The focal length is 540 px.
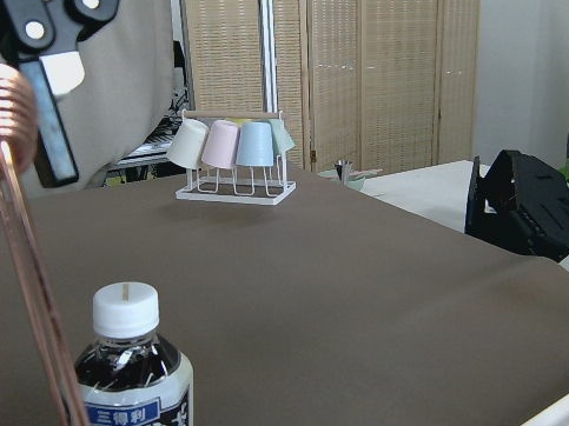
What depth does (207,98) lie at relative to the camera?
1.866 m

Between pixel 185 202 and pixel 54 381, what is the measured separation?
99.1cm

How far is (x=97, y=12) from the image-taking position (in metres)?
0.159

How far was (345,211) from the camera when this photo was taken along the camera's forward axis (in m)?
1.034

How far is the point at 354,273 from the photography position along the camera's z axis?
77.4cm

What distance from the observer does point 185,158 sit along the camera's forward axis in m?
1.101

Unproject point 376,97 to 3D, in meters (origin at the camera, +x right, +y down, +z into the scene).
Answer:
(0.385, -0.486, 2.264)

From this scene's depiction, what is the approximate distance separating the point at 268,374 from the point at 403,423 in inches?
5.80

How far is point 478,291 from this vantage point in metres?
0.703

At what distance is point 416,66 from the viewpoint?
7.594ft

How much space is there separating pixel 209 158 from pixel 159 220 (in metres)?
0.157

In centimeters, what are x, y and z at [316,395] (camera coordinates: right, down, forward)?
(3.1, 17.5, 52.3)

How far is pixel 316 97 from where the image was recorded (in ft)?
6.348

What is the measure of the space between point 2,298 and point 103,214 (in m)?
0.352

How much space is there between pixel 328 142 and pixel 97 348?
184.3cm

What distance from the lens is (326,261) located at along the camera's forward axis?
0.814 m

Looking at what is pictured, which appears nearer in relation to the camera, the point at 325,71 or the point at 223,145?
the point at 223,145

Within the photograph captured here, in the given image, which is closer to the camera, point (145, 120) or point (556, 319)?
point (556, 319)

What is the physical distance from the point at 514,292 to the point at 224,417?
16.09 inches

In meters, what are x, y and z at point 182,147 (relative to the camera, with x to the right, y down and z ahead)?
(-0.205, -0.131, 1.097)

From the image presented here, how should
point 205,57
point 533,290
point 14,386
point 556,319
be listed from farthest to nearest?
point 205,57, point 533,290, point 556,319, point 14,386

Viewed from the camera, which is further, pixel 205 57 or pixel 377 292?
pixel 205 57

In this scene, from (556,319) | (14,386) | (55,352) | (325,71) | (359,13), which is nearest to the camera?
(55,352)
